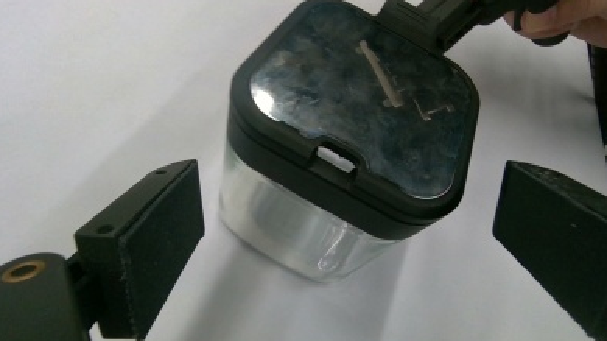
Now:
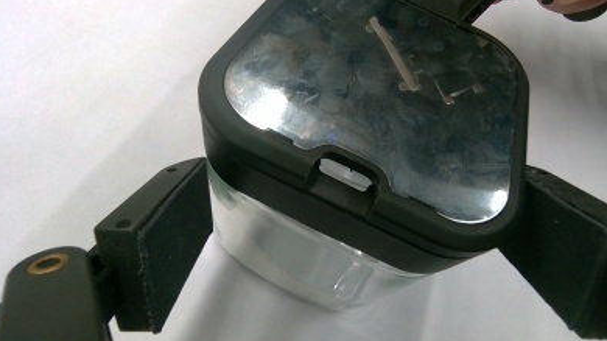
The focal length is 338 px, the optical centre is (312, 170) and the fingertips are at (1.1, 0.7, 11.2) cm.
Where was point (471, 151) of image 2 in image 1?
[429, 149]
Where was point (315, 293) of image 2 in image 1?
[303, 265]
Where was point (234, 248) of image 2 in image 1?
[238, 224]
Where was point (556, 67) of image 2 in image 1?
[523, 89]
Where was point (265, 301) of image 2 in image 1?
[261, 273]
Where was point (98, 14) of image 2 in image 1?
[118, 13]
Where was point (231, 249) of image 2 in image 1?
[235, 226]
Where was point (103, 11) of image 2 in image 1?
[123, 10]
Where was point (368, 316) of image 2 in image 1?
[345, 289]
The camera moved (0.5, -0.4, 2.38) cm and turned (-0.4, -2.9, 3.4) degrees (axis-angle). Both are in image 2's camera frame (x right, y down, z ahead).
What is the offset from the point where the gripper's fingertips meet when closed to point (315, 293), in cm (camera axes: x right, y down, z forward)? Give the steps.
Same point in image 1: (303, 265)
Lens distortion: small
Without the rotation = (303, 265) rotated by (0.4, 2.9, -3.4) degrees = (326, 262)
Shift in y = 262 - 293 = -31 px
Pixels from centre = 262 - 170 = 92 px
Depth = (focal length · move down - pixels from centre · move ahead) / shift = (338 · (-0.4) - 92 · 2.38) / (-31) = (-135.2 - 218.96) / (-31) = -354.16 / (-31) = 11.4 cm
Right of the camera = (x - centre x) · depth / focal length = (315 - 312) · 11.4 / 338 = 0.1 cm
Down from the camera = (y - centre y) · depth / focal length = (293 - 170) · 11.4 / 338 = 4.1 cm
From the fingertips = (right, down, depth) - fingertips = (0.1, 4.1, 11.4) - (1.1, 0.7, 11.2) = (-1.0, 3.4, 0.2) cm
Between the fingers? no
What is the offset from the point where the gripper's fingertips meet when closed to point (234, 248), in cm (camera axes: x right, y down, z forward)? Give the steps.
Same point in image 1: (238, 224)
Lens distortion: small
Without the rotation = (238, 224) rotated by (0.4, 2.9, -3.4) degrees = (259, 225)
Shift in x = 259 - 234 = 25 px
Pixels from centre = 259 - 312 = -53 px
Depth = (focal length · move right - pixels from centre · move ahead) / shift = (338 · 0.5 - (-53) · 2.38) / 25 = (169 - (-126.14)) / 25 = 295.14 / 25 = 11.8 cm
Right of the camera = (x - centre x) · depth / focal length = (234 - 312) · 11.8 / 338 = -2.7 cm
Down from the camera = (y - centre y) · depth / focal length = (248 - 170) · 11.8 / 338 = 2.7 cm
From the fingertips = (right, down, depth) - fingertips = (-2.7, 2.7, 11.8) - (1.1, 0.7, 11.2) = (-3.8, 2.0, 0.6) cm
Between the fingers? no
